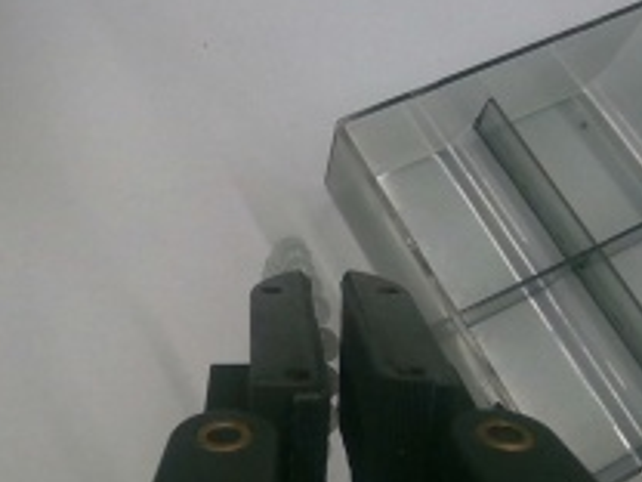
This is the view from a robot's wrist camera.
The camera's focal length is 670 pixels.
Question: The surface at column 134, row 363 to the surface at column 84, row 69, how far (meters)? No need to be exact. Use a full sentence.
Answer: The distance of the surface at column 134, row 363 from the surface at column 84, row 69 is about 0.11 m.

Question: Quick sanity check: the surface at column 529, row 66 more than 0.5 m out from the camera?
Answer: No

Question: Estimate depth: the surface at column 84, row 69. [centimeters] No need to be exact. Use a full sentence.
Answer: The distance from the camera to the surface at column 84, row 69 is 24 cm.

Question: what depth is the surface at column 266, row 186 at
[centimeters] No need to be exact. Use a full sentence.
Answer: The camera is separated from the surface at column 266, row 186 by 23 cm.

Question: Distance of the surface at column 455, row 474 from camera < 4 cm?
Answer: No

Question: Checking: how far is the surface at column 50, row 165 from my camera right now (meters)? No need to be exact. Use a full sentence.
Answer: The distance between the lens and the surface at column 50, row 165 is 0.23 m.

